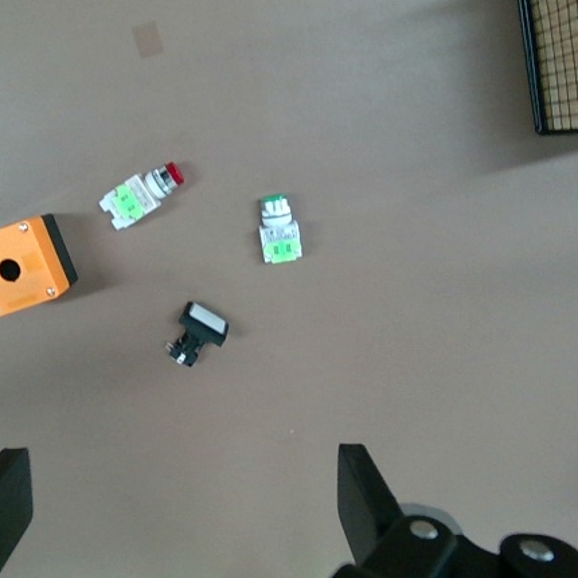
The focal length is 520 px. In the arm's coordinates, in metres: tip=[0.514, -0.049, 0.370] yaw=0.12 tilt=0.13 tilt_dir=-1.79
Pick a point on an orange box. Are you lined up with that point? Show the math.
Orange box: at (20, 265)
Spot straight below the gripper: (226, 243)
Offset right in the image ~ -0.190 m
Offset up in the image ~ -0.006 m
Image right, in the arm's axes = (cos(yaw), sin(yaw)) = (cos(0.12), sin(0.12)) = (0.993, 0.120)
Image up, in the arm's axes = (-sin(yaw), cos(yaw)) = (-0.120, 0.993)
Move = offset right * image right + offset up * image up = -0.190 * (0.993, 0.120) + (-0.006) * (-0.120, 0.993) = (-0.188, -0.029) m
Goal = tip + move = (0.514, -0.049) + (-0.188, -0.029) = (0.326, -0.078) m
Length of the move = sqrt((-0.188)**2 + (-0.029)**2) = 0.190 m
Lined up (within 0.02 m)? 0.190 >= 0.02, so no
